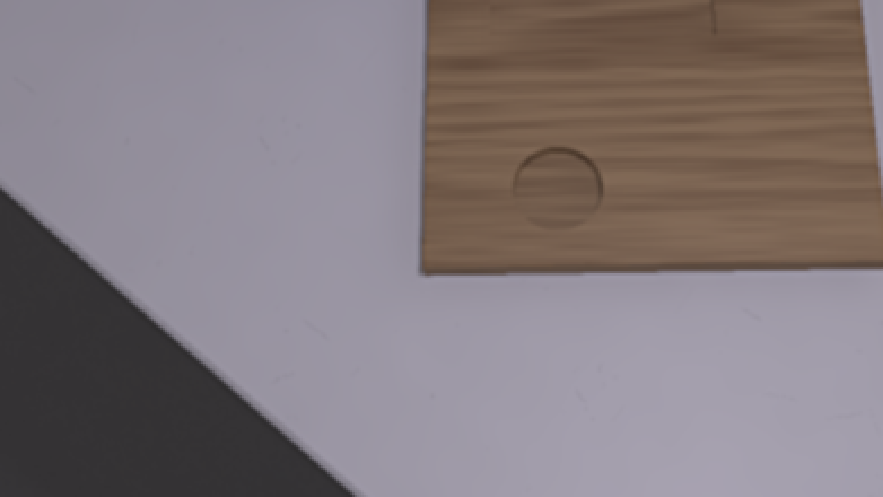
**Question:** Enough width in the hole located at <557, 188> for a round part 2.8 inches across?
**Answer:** nope

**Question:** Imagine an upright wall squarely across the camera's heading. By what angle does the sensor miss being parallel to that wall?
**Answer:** 70°

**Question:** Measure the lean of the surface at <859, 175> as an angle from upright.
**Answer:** 90°

